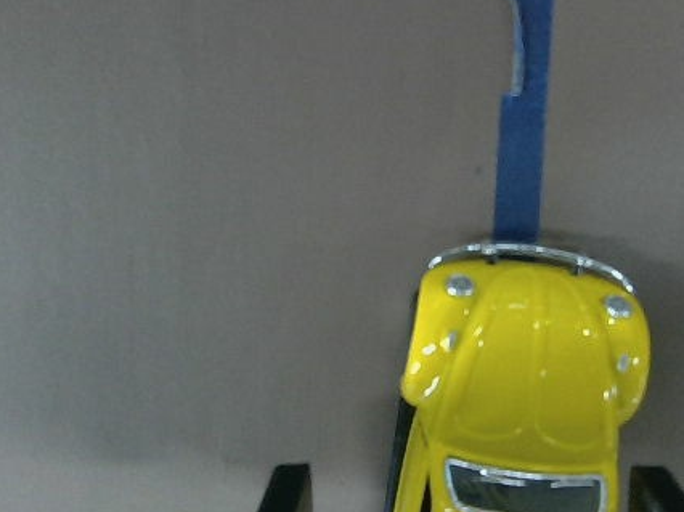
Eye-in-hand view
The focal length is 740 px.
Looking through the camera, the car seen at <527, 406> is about 13.7 cm away.
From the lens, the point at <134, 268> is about 16.6 cm away.
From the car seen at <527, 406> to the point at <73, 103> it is 11.1 cm.
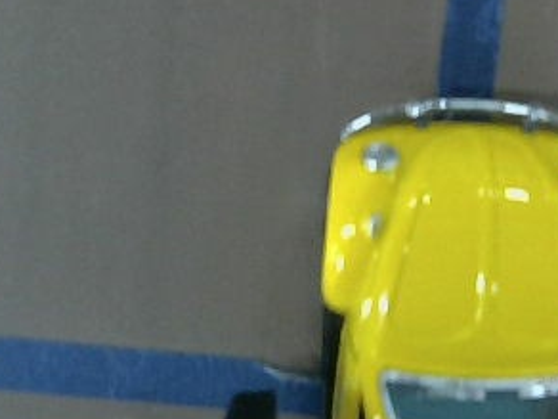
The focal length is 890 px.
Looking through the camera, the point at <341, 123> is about 15.3 cm away.
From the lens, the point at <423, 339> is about 13.2 cm away.
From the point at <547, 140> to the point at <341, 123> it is 3.7 cm.
